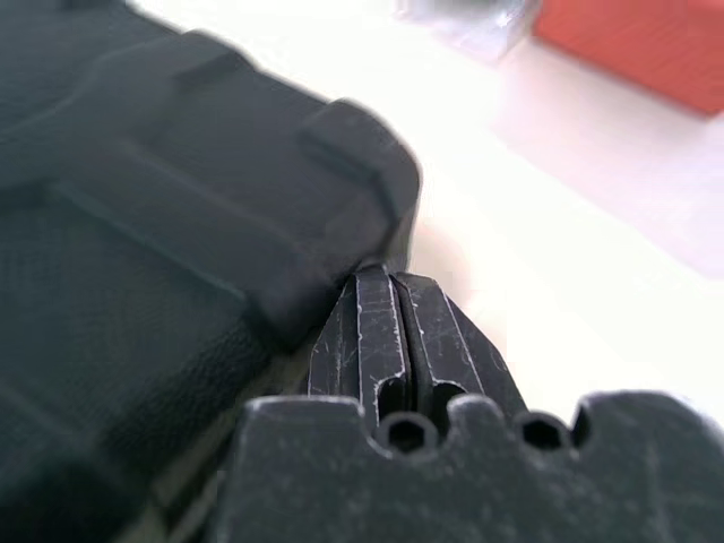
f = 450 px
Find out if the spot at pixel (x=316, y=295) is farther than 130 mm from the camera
No

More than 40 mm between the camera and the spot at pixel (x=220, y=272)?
Yes

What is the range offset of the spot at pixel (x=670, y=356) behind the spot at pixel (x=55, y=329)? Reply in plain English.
The depth offset of the spot at pixel (x=670, y=356) relative to the spot at pixel (x=55, y=329) is 99 mm.

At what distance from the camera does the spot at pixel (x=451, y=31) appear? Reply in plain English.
The depth of the spot at pixel (x=451, y=31) is 261 mm.

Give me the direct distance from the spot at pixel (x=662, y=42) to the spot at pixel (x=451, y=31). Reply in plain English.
Measured in 3D, the distance from the spot at pixel (x=662, y=42) to the spot at pixel (x=451, y=31) is 108 mm.

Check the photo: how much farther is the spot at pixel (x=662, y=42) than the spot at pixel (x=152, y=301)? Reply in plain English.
Seen from the camera, the spot at pixel (x=662, y=42) lies further off than the spot at pixel (x=152, y=301) by about 156 mm.

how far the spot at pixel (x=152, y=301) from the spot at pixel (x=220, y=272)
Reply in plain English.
The 3D distance between the spot at pixel (x=152, y=301) and the spot at pixel (x=220, y=272) comes to 11 mm.

